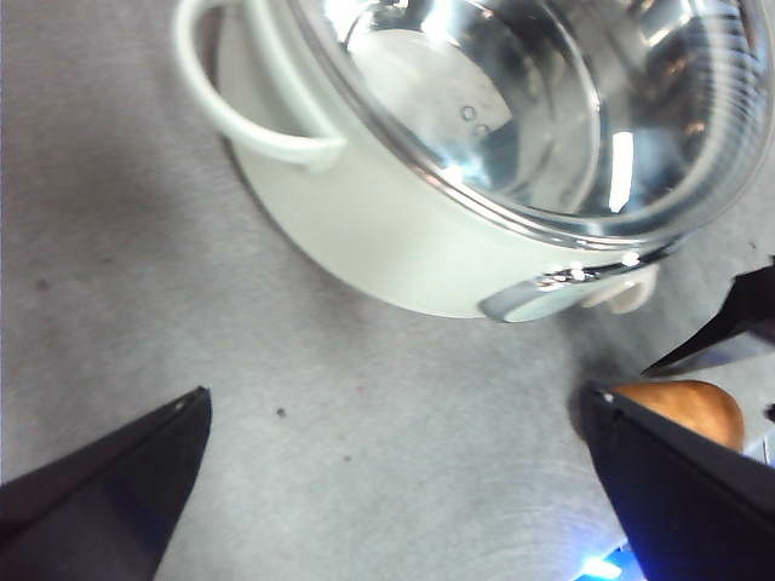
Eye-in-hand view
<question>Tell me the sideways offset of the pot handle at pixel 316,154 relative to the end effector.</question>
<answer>left by 2.8 cm</answer>
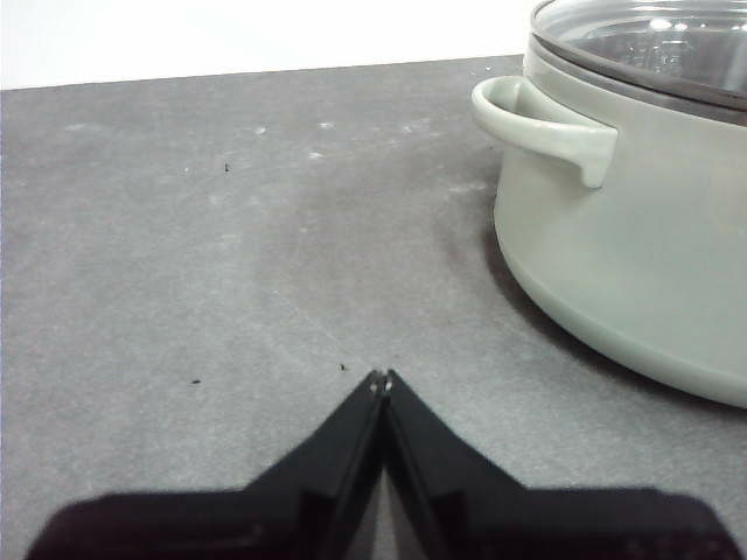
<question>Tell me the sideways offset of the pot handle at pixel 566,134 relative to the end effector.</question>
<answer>right by 6.9 cm</answer>
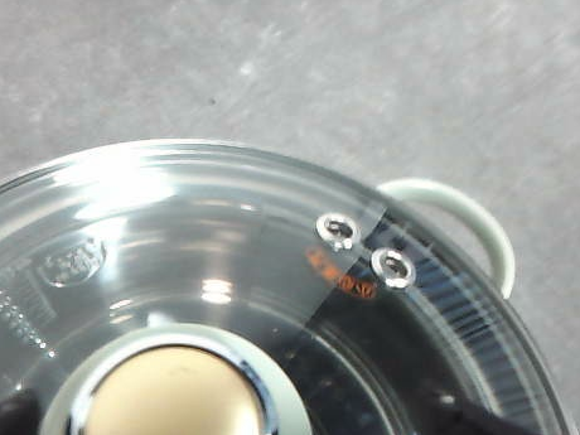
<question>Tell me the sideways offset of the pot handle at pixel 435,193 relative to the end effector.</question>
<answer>right by 8.6 cm</answer>
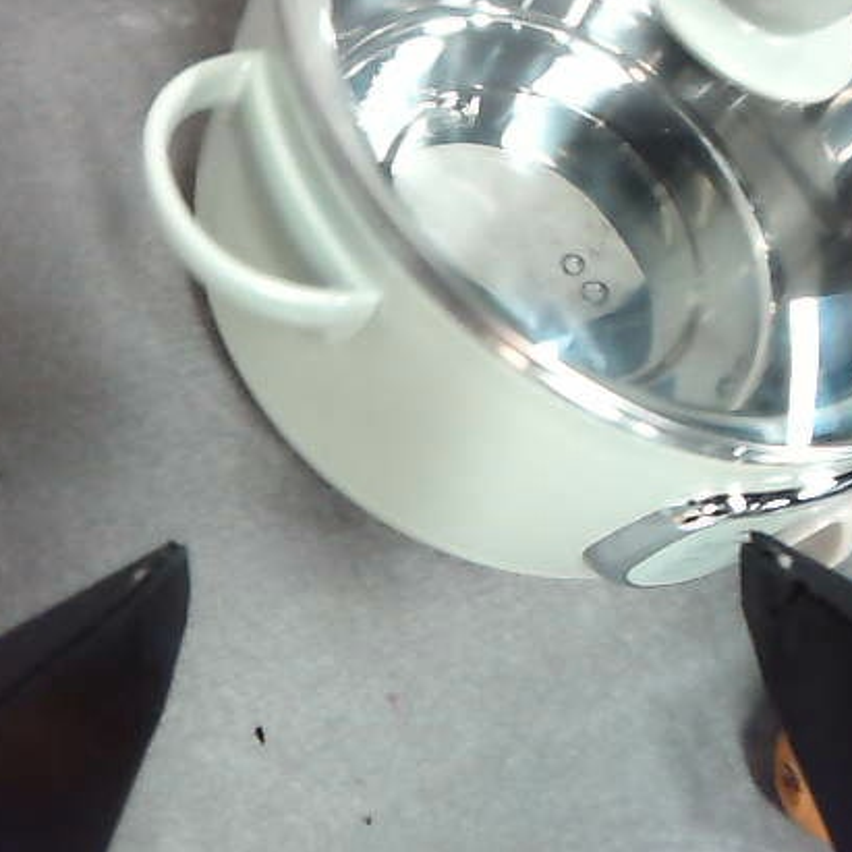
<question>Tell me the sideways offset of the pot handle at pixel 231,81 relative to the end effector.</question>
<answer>left by 5.8 cm</answer>
